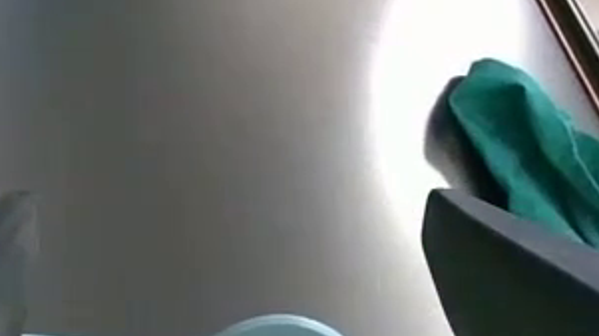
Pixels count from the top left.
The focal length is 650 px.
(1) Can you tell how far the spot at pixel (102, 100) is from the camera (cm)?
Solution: 33.3
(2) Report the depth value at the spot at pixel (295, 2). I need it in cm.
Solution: 45.8
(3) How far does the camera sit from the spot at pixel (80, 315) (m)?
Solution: 0.278
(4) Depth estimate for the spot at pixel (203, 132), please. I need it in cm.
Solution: 36.1
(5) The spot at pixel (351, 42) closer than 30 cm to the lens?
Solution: no
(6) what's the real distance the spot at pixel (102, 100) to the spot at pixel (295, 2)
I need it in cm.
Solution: 18.0
